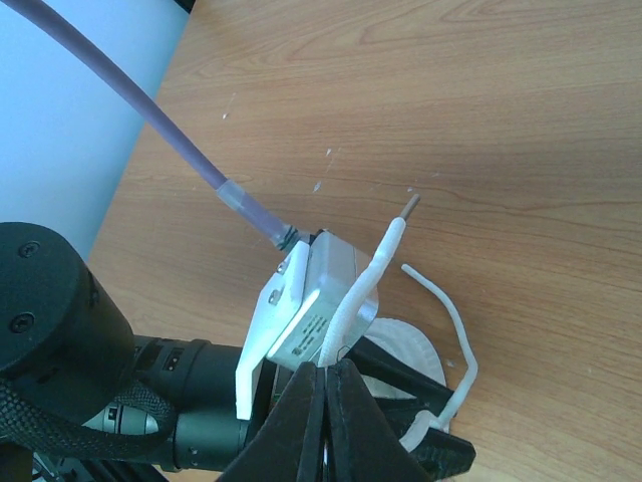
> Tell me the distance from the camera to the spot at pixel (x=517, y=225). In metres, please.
Close to 0.278 m.
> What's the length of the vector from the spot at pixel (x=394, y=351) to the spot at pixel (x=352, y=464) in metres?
About 0.219 m, straight-line.
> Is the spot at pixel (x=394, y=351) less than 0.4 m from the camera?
yes
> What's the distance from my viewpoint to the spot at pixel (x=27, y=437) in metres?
Roughly 0.132 m from the viewpoint.
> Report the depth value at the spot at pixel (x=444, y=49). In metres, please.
About 0.362 m from the camera.
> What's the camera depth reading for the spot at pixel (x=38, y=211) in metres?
It's roughly 0.612 m from the lens.
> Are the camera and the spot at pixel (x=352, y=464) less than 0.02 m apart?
no
